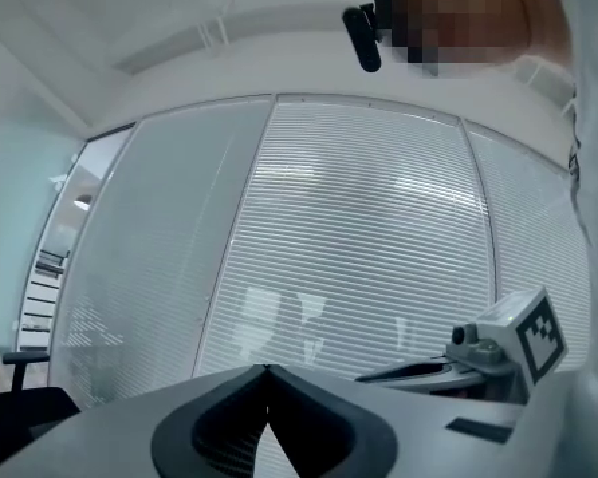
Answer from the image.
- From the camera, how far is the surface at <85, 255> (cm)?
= 82.8
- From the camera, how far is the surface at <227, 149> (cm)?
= 100.6
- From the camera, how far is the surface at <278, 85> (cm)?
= 118.1
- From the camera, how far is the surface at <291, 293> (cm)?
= 69.7
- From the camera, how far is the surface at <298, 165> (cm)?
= 92.1
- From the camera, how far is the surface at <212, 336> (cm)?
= 64.2
